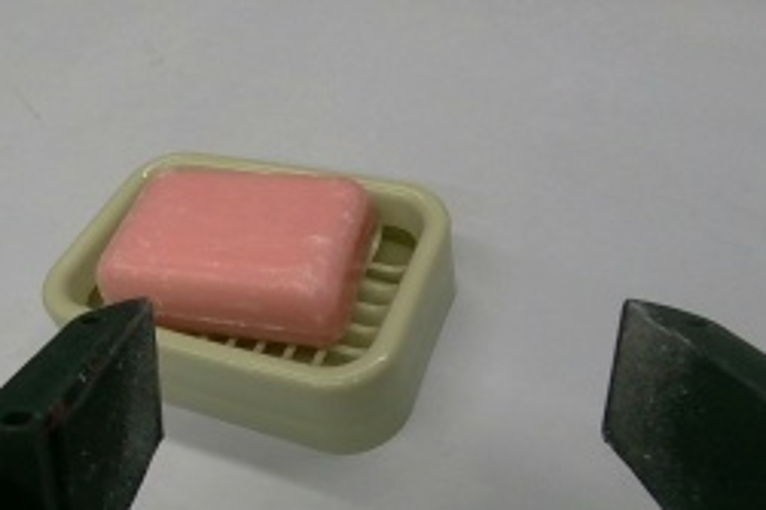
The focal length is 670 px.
If the soap bar were pushed a little toward the right edge of the frame, would it get farther from the centre? no
To slide the soap bar toward the centre of the photo, which side of it should you push on, right or left? left
